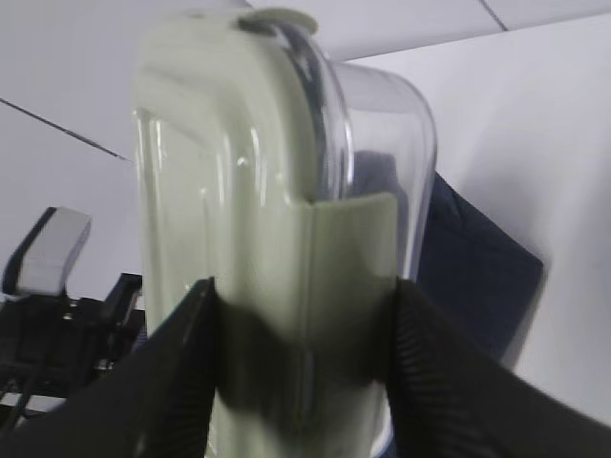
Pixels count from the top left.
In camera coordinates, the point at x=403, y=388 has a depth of 9.4 cm.
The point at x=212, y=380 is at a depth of 9.9 cm.
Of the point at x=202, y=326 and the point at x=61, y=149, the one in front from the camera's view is the point at x=202, y=326.
